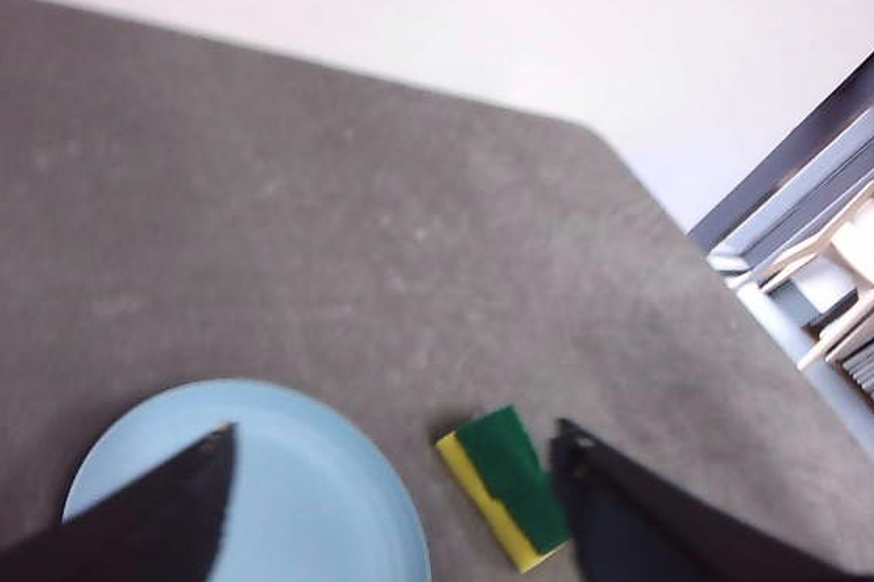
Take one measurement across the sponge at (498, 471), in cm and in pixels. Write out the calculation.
Real span ≈ 10.2 cm
Edges: (472, 421), (544, 558)
Span in pixels = √((544 - 472)² + (558 - 421)²) = 155 px
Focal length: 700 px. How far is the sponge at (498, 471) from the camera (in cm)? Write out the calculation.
Depth = focal length · real span / span in pixels = 700 · 10.2 / 155 = 46.1 cm
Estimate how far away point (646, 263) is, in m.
0.912
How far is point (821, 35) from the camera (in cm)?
118.1
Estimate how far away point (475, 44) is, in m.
0.898
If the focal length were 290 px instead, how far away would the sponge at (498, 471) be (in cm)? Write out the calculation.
Depth = focal length · real span / span in pixels = 290 · 10.2 / 155 = 19.1 cm
